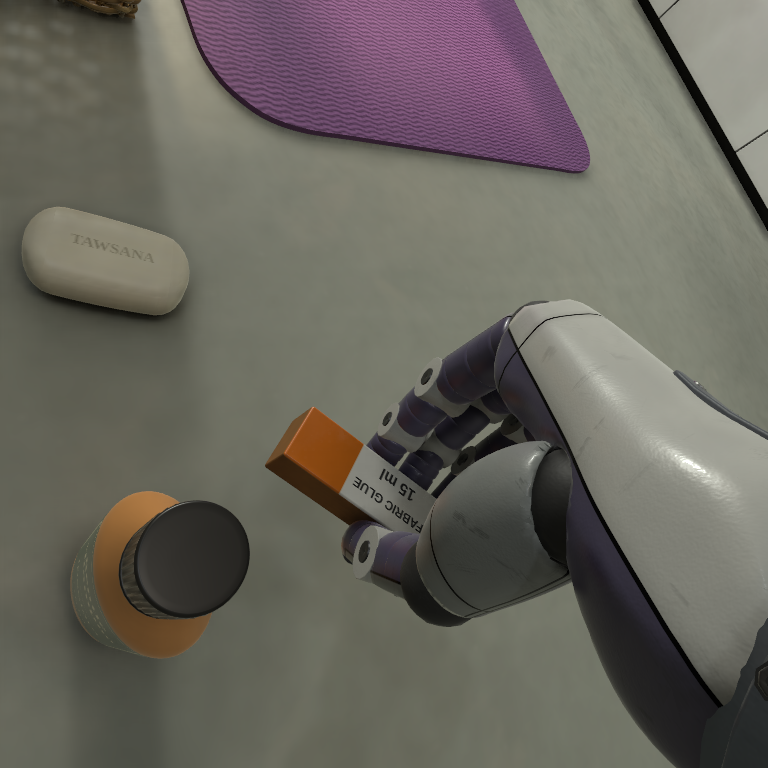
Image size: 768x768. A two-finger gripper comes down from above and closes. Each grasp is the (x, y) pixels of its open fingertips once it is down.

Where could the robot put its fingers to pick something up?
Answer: [[100, 331], [118, 219]]

